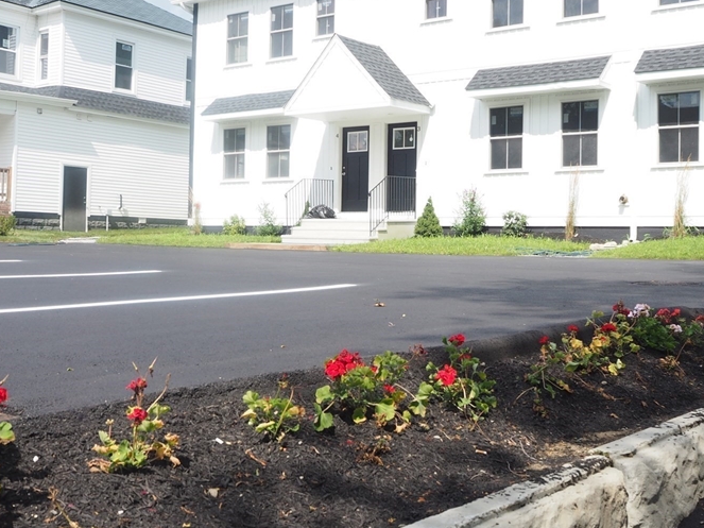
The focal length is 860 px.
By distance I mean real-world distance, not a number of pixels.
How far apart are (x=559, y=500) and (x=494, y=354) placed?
165cm

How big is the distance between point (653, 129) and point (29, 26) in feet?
70.9

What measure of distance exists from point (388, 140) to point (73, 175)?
12069 mm

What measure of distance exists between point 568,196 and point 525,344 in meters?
14.7

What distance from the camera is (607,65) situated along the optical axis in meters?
18.4

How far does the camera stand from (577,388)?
4371 mm

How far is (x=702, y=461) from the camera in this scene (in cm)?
380

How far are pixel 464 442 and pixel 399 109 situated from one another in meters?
17.4

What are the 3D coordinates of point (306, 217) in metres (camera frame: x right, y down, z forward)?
(-1.16, -1.20, 22.26)

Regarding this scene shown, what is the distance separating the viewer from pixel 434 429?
355 cm

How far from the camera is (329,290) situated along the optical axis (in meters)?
9.07

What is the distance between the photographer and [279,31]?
80.4ft

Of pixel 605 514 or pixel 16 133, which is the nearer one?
pixel 605 514

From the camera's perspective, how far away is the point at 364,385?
11.2ft

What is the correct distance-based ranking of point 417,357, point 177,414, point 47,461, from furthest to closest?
point 417,357 → point 177,414 → point 47,461

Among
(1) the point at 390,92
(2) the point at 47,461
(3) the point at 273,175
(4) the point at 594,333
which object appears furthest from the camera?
(3) the point at 273,175

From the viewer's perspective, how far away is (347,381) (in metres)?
3.43

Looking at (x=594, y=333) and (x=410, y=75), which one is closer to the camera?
(x=594, y=333)

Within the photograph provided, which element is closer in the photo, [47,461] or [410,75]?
[47,461]

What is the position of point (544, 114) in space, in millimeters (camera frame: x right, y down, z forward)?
(4388, -3418, 19403)

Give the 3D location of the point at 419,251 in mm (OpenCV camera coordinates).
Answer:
(1360, -256, 17168)

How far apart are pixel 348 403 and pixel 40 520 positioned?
1.32 meters

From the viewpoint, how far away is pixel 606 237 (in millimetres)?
18376
